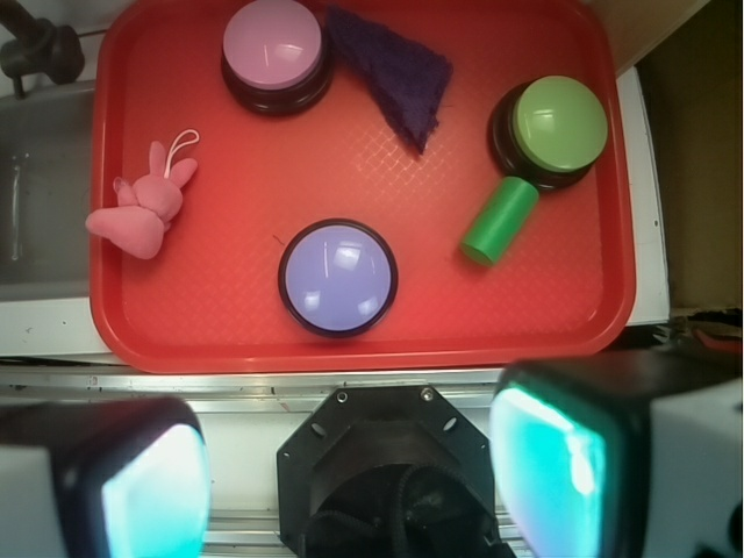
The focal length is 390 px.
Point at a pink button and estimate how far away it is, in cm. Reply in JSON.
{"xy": [274, 52], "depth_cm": 29.9}
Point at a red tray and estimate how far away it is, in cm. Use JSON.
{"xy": [233, 337], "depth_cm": 31.9}
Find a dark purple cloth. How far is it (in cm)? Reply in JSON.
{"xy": [395, 69], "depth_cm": 31.5}
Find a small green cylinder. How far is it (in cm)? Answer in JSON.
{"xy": [501, 220], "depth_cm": 29.5}
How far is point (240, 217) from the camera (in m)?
0.32
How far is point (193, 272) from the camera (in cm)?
32.1
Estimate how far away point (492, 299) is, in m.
0.32
